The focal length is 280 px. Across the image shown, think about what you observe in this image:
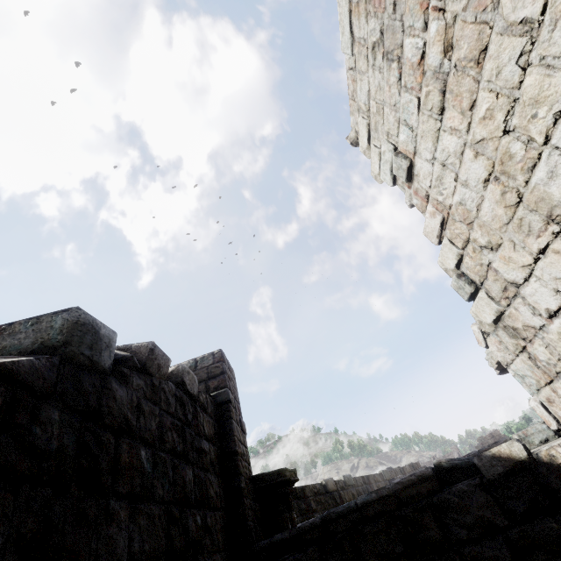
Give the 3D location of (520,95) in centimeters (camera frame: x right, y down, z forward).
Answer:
(201, -155, 235)

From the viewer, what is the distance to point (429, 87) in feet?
10.6

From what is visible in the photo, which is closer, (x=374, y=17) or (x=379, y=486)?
(x=374, y=17)

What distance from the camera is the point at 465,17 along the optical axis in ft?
8.22

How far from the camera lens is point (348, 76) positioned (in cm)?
484

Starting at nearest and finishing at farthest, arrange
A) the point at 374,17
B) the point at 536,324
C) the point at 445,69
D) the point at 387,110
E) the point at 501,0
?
the point at 501,0
the point at 445,69
the point at 536,324
the point at 374,17
the point at 387,110

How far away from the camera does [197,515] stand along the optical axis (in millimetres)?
3576

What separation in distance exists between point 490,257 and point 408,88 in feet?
7.78

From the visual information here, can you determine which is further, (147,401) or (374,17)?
(374,17)

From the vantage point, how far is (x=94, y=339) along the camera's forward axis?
8.21 feet

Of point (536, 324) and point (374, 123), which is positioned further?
point (374, 123)

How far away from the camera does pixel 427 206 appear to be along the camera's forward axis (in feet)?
13.7

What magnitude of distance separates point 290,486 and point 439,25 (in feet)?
27.6

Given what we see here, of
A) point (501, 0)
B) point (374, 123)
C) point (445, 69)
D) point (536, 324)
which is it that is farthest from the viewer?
point (374, 123)

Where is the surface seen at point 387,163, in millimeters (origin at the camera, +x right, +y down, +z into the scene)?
(1784, -1944, 4660)

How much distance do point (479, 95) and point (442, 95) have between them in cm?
51

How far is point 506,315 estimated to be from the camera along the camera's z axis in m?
3.60

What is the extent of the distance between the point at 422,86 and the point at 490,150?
1.19 m

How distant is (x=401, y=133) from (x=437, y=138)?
0.79 m

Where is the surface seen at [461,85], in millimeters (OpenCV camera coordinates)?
(1829, -1971, 2834)

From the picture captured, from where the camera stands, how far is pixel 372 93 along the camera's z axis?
4375 mm

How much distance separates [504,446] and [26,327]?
5.08 metres

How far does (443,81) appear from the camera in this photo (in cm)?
302
